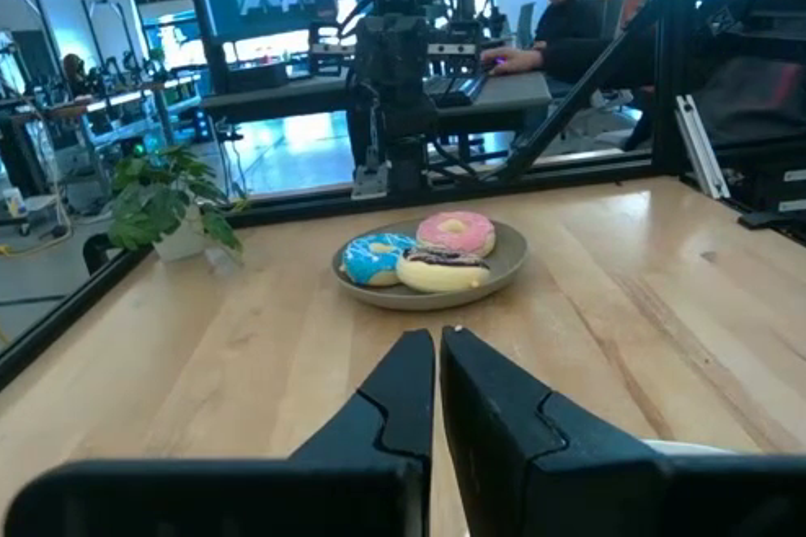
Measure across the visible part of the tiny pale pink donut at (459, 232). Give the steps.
Real size ≈ 7.5 cm
Edge pixels: (420, 226), (494, 236)
Apparent size = √((494 − 420)² + (236 − 226)²) = 75 px
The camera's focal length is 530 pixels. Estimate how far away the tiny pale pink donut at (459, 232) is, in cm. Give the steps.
Depth = focal length × real size ÷ apparent size = 530 × 7.5 ÷ 75 = 53.0 cm
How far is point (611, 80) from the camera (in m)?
0.704
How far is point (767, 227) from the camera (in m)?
0.517
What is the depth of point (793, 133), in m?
0.680
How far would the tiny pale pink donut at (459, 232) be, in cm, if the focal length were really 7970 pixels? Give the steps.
Depth = focal length × real size ÷ apparent size = 7970 × 7.5 ÷ 75 = 797.0 cm
